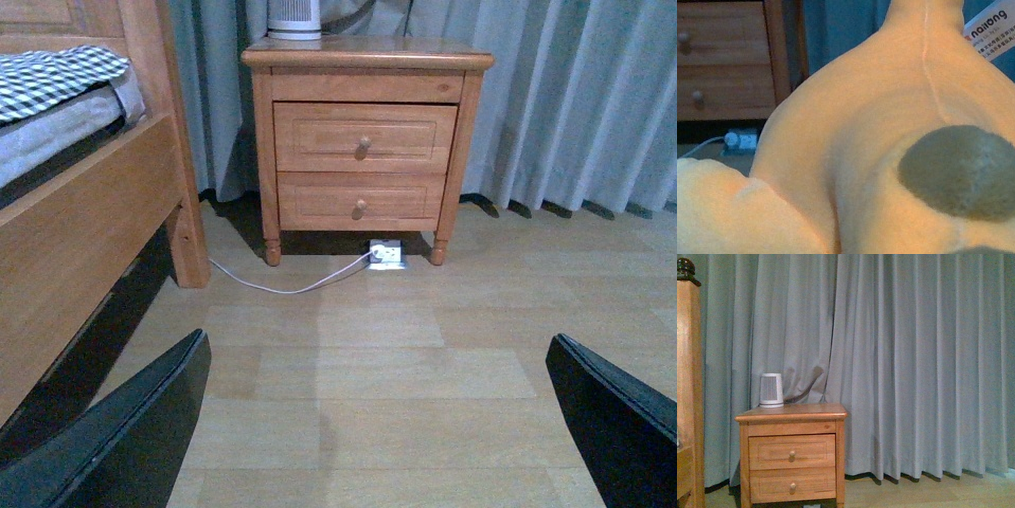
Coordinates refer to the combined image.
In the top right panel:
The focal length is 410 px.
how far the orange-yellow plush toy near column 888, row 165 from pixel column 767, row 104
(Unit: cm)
102.4 cm

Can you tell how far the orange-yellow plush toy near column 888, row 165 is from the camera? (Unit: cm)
7.4 cm

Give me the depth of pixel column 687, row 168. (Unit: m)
0.128 m

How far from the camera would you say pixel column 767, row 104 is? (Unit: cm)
107.4 cm

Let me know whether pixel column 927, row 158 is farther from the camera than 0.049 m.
yes

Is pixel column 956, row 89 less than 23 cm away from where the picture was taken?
yes

